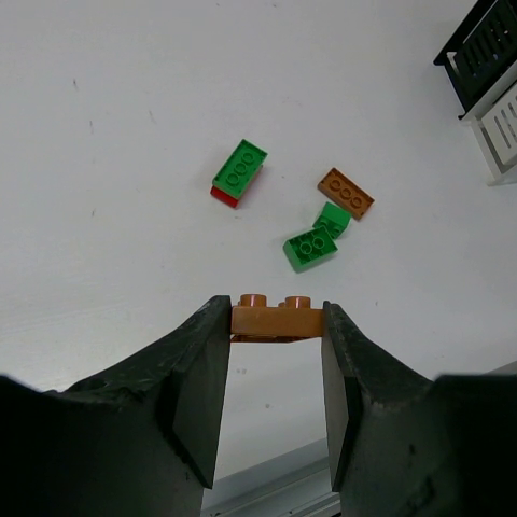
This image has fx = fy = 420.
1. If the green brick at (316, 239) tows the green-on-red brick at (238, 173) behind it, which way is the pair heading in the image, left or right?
right
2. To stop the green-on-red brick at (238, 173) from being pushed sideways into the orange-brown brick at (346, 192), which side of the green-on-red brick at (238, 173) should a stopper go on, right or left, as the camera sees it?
right
